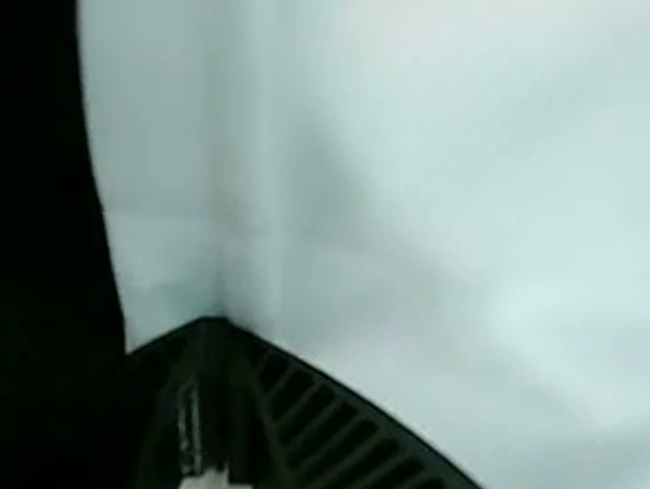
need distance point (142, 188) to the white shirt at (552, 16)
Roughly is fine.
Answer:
~3 inches
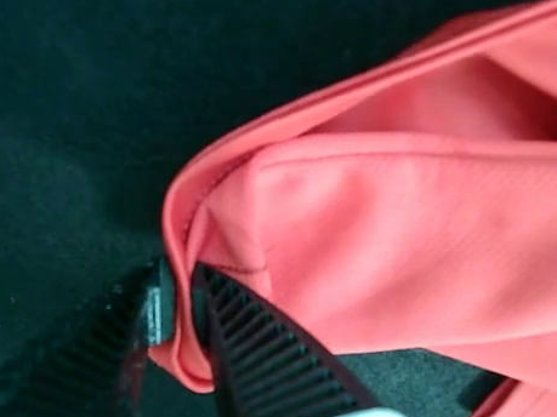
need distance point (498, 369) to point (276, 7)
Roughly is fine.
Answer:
~5 inches
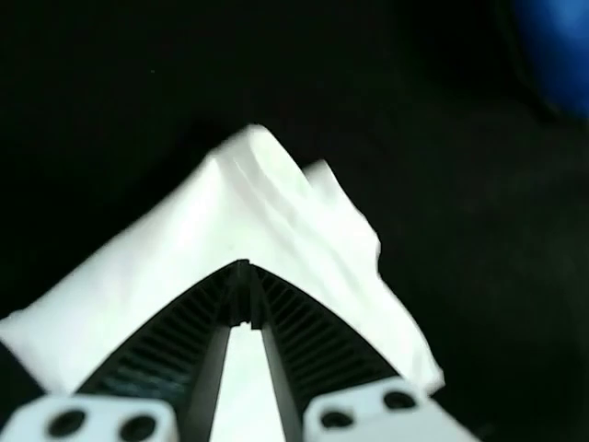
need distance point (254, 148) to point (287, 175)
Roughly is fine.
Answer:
~1 inch
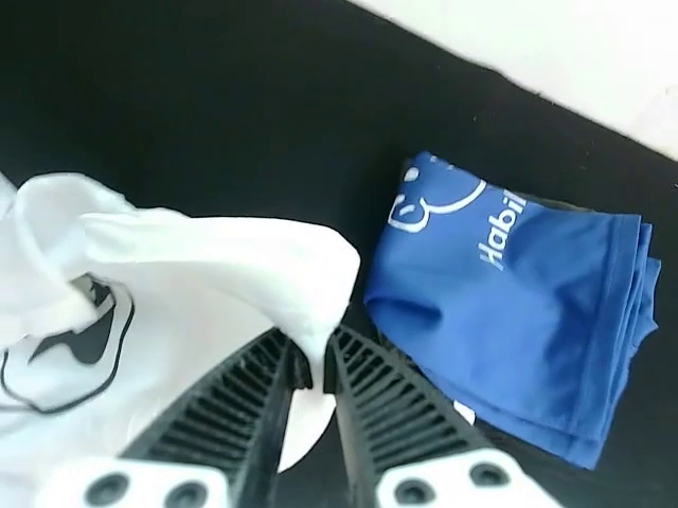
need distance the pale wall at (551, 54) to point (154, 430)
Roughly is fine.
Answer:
~16 inches
